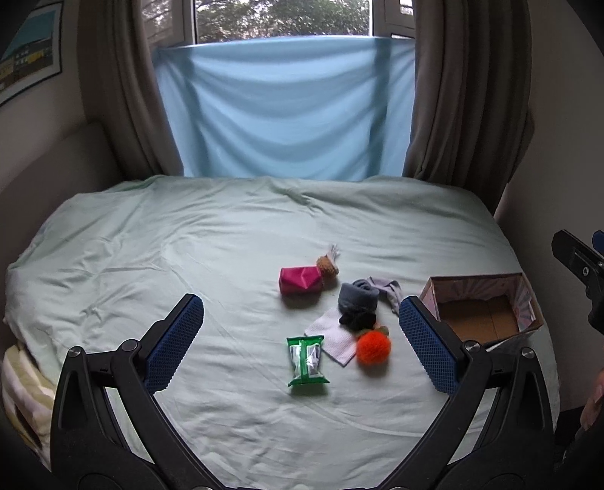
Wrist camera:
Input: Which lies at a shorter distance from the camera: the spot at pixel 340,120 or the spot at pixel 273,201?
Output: The spot at pixel 273,201, it seems.
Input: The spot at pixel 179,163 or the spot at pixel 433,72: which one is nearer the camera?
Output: Looks like the spot at pixel 433,72.
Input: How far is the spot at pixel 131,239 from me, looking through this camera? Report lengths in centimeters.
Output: 69.9 cm or so.
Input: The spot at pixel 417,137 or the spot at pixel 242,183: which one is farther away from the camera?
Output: The spot at pixel 242,183 lies farther out.
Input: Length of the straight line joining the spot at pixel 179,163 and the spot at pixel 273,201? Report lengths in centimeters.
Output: Estimated: 70.5 cm.
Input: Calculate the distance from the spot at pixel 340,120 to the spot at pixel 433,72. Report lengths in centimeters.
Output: Roughly 49.0 cm.
